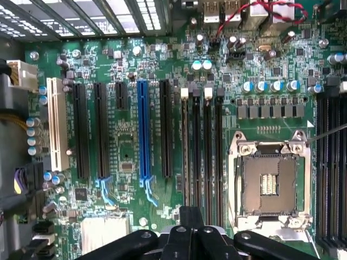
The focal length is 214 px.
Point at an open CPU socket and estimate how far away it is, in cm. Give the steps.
Location: (268, 187)
Edge pixels: (227, 185), (310, 185)
Apparent span = 310 - 227 = 83 px
Real span ≈ 7.8 cm
Distance = focal length · real span / apparent span = 214 · 7.8 / 83 = 20.1 cm
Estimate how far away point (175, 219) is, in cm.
20.9
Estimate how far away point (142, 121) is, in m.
0.197
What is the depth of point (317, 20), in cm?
19.2
